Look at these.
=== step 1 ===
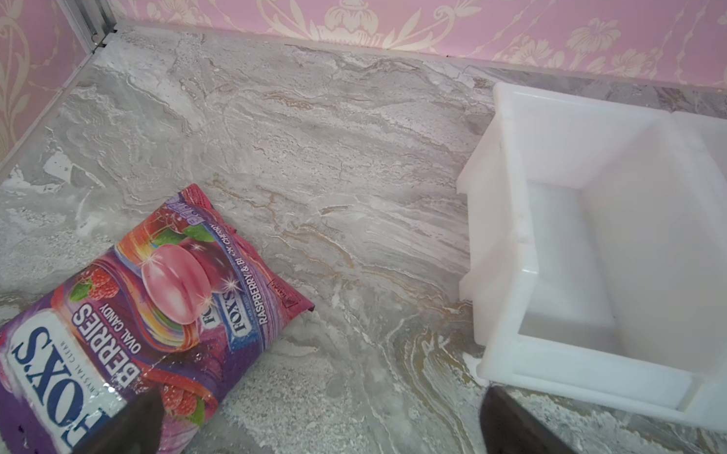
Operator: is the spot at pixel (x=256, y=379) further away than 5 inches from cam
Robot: Yep.
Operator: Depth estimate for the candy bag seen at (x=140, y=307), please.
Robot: About 6.8 inches.
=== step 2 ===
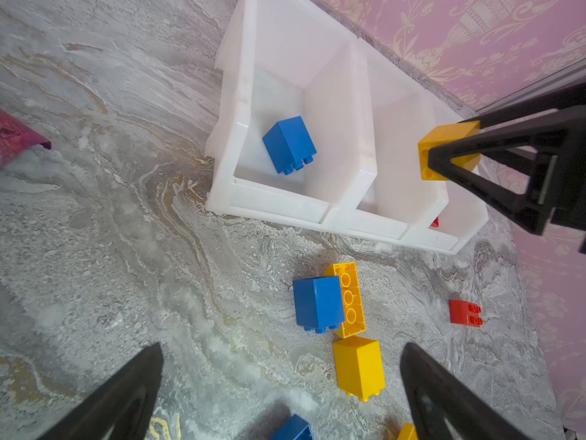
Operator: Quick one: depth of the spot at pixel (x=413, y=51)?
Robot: About 20.4 inches.
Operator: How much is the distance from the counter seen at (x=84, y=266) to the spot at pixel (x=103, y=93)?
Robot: About 4.7 inches.
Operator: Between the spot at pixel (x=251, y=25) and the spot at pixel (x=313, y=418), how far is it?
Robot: About 11.9 inches.
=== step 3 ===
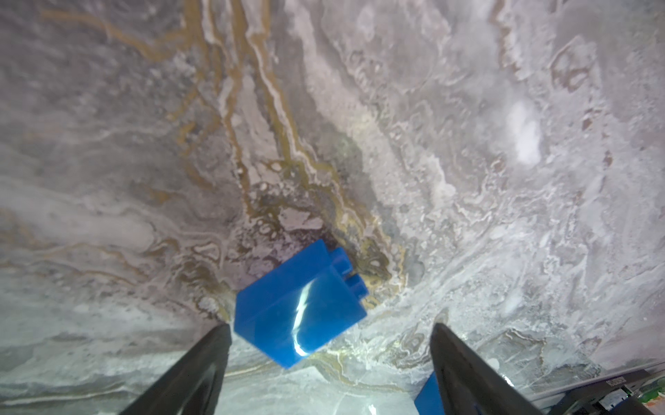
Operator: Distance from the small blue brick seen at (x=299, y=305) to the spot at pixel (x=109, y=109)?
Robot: About 2.8 inches.
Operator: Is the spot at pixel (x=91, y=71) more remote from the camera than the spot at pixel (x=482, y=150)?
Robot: Nope.
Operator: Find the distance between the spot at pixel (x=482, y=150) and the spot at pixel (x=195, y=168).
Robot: About 4.0 inches.
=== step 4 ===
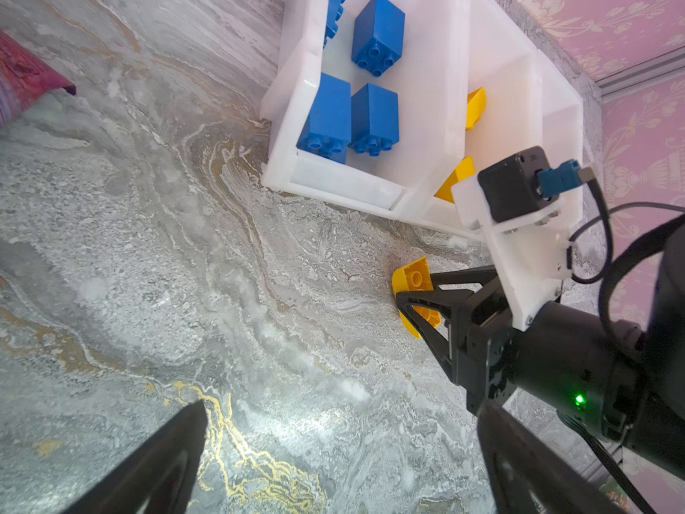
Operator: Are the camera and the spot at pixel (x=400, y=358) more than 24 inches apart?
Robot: Nope.
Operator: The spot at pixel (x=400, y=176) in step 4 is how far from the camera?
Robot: About 9.3 inches.
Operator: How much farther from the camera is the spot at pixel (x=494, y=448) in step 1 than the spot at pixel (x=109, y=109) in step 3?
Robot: 1.5 inches.
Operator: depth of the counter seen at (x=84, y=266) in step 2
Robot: About 6.0 inches.
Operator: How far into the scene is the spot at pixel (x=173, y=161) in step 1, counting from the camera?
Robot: About 10.5 inches.
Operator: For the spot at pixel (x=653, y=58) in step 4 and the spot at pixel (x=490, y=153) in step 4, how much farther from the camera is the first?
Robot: About 10.9 inches.
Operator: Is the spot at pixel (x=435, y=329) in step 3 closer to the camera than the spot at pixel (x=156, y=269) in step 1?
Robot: Yep.
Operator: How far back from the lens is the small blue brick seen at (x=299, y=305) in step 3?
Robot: About 3.1 inches.
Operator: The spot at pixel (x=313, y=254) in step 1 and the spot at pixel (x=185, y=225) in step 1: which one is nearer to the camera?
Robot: The spot at pixel (x=185, y=225) in step 1.
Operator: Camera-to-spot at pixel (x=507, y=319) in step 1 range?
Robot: About 7.1 inches.
